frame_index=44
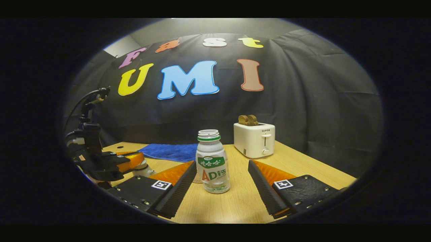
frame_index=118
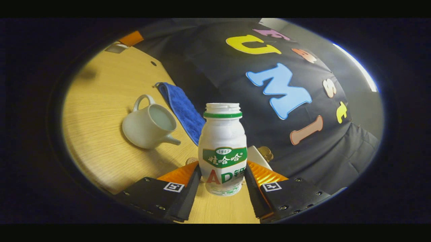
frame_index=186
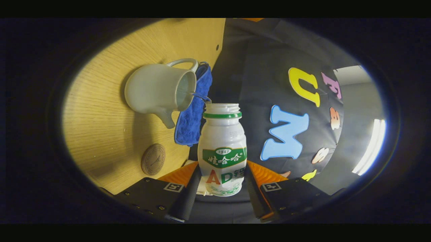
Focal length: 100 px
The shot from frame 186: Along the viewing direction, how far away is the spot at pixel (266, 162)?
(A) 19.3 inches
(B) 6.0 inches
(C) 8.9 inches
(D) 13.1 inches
A
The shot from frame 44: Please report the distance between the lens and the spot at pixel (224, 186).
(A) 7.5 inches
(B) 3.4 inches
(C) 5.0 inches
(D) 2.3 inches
A
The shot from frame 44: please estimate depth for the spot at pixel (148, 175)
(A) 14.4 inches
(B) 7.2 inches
B
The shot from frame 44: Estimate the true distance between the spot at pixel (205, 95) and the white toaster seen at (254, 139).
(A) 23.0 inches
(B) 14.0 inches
B
